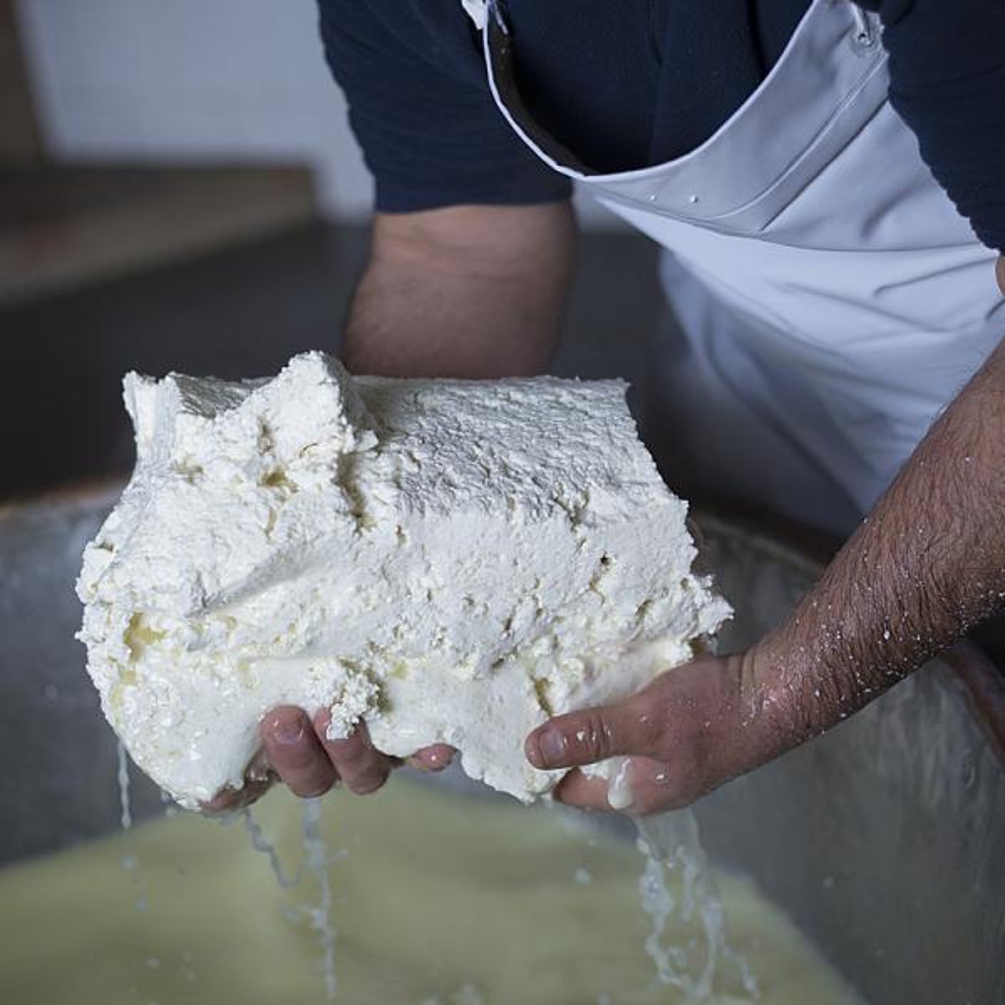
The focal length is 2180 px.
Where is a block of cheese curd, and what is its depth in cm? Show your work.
Location: (379, 568)
Endpoints: (77, 588), (690, 543)
Apparent size = sqrt((690 - 77)^2 + (588 - 543)^2) = 615 px
Physical size ≈ 31.0 cm
Depth = focal length * physical size / apparent size = 2180 * 31.0 / 615 = 109.9 cm
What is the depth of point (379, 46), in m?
1.34
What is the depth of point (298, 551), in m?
1.05
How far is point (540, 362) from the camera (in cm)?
147.4
